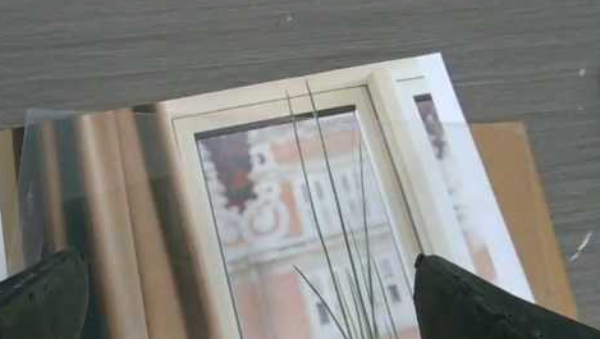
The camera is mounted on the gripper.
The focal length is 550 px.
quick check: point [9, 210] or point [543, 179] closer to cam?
Point [9, 210].

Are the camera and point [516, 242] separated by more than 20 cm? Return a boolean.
True

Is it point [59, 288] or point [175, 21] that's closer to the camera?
Point [59, 288].

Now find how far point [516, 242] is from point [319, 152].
Roughly 12.8 cm.

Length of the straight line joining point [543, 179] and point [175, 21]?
Roughly 25.2 cm.

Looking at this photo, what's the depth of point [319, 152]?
Roughly 33.1 cm.

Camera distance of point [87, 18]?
Roughly 34.2 cm.

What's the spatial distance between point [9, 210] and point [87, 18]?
Roughly 13.1 cm.

